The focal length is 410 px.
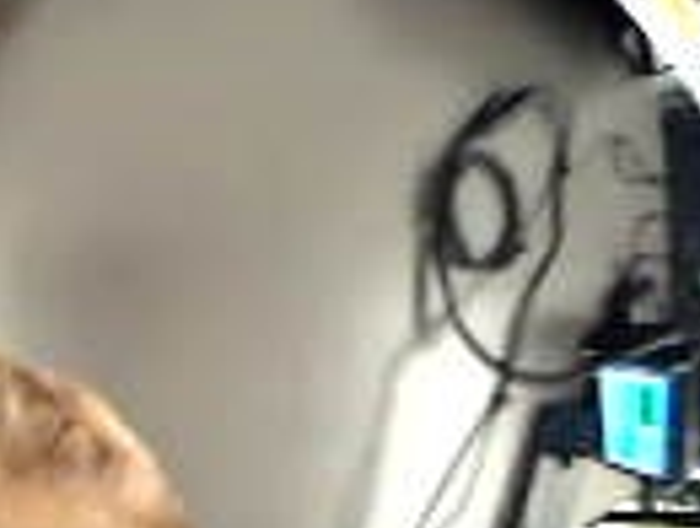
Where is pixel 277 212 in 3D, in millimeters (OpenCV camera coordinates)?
(-39, -27, 215)

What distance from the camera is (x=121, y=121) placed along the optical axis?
17.9 centimetres

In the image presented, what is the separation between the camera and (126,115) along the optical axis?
18.0 centimetres

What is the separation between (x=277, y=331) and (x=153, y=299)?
67 mm

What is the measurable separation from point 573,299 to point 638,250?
12.8 centimetres

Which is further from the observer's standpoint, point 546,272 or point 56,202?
point 546,272

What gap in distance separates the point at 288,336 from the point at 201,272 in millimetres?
58

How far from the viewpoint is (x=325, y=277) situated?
0.23m

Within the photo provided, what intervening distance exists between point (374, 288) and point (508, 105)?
0.17 metres

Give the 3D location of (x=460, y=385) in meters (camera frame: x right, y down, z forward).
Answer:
(0.075, 0.083, 0.269)

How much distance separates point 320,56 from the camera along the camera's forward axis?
22.6 cm

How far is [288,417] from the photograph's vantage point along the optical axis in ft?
0.71

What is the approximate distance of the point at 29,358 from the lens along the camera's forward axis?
16.0 centimetres

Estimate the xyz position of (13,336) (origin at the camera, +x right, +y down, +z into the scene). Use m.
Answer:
(-0.161, 0.039, 0.156)

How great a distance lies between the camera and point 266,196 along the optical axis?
21.2 cm

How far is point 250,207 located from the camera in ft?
0.69

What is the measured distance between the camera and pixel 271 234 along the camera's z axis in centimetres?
21.4

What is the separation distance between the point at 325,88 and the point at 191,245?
0.394 ft

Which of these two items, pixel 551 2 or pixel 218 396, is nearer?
pixel 218 396

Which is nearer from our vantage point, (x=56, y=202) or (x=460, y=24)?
(x=56, y=202)

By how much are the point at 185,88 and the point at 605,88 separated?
1.310 ft
